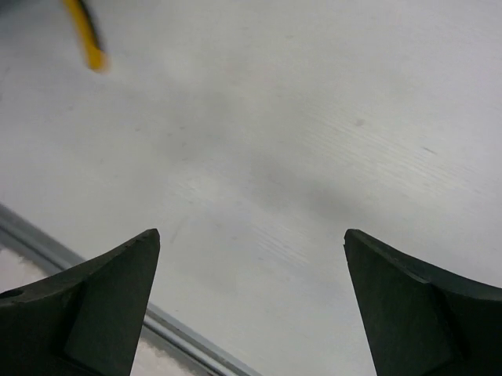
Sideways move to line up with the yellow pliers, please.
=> 17.8 cm to the left
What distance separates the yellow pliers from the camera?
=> 32.3 cm
